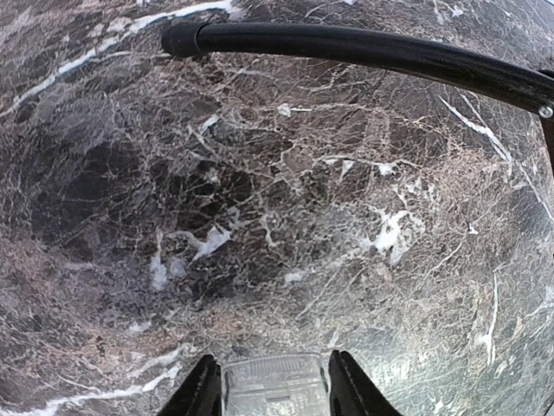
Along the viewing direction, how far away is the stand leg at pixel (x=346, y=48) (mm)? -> 86mm.
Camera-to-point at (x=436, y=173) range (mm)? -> 153mm.
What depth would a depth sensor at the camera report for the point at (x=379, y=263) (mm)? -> 144mm.
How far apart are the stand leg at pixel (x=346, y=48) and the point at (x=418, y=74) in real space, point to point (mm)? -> 25mm.
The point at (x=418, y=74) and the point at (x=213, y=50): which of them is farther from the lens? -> The point at (x=213, y=50).
